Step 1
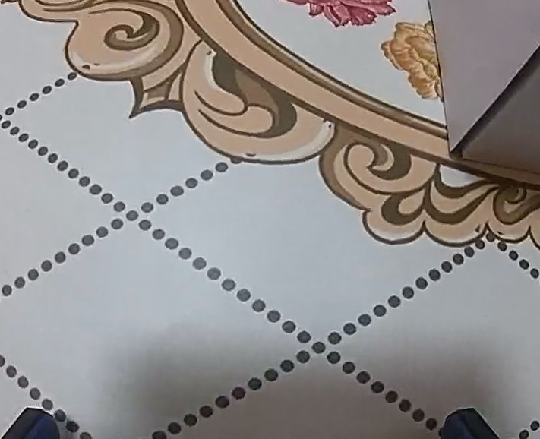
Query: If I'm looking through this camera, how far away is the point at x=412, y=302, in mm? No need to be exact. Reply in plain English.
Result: Its depth is about 125 millimetres.
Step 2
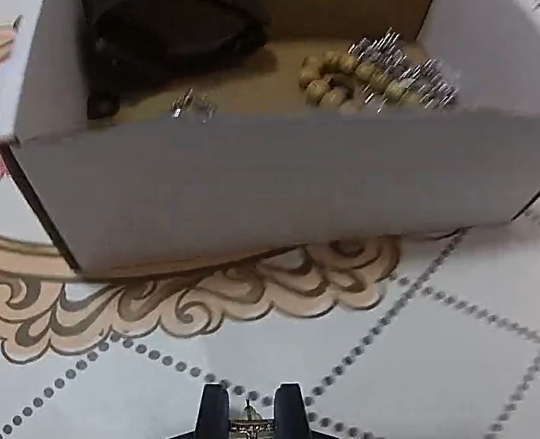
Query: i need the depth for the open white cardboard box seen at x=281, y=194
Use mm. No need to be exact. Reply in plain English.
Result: 134 millimetres, roughly.
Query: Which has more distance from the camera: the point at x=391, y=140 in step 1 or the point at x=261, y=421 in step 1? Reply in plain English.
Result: Probably the point at x=391, y=140 in step 1.
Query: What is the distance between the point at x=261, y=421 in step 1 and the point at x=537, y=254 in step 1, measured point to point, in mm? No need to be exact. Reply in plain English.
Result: Roughly 100 millimetres in a straight line.
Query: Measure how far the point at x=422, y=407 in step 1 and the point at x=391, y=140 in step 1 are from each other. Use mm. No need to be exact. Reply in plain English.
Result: About 80 millimetres apart.
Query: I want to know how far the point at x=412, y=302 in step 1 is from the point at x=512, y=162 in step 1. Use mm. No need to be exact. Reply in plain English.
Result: About 57 millimetres apart.
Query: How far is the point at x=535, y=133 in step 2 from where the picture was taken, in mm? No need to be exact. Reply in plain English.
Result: I'd estimate 126 millimetres.
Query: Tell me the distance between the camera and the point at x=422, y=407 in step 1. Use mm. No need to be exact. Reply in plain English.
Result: I'd say 117 millimetres.
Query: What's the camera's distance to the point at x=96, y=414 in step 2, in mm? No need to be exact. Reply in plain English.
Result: 130 millimetres from the camera.
